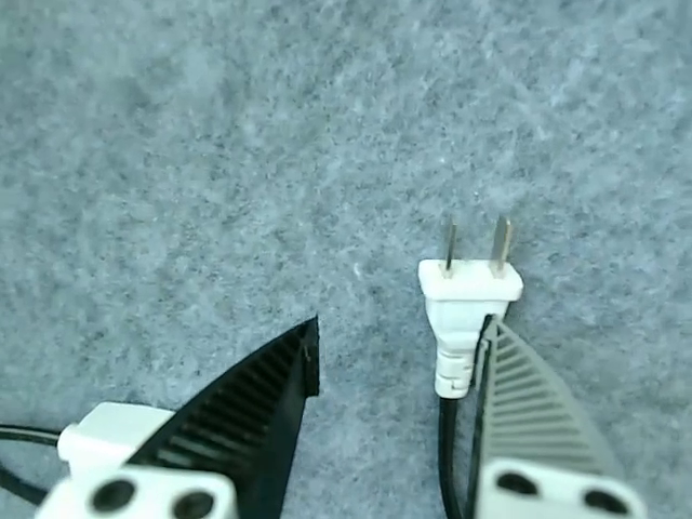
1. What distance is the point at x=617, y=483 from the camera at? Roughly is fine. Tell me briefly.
Approximately 7 cm.
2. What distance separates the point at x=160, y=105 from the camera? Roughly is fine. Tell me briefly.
It's roughly 12 cm from the lens.
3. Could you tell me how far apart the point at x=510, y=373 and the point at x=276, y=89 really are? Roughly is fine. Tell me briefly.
I get 8 cm.
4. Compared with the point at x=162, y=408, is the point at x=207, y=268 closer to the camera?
yep
